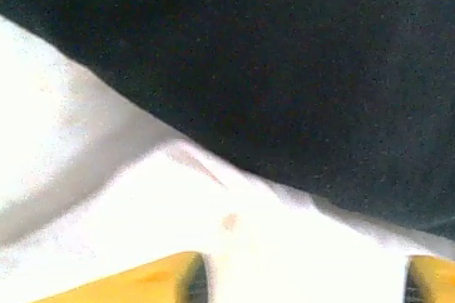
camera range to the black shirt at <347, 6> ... 4.5 inches
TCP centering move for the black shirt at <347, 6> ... Right 0.4 inches, then up 1.6 inches
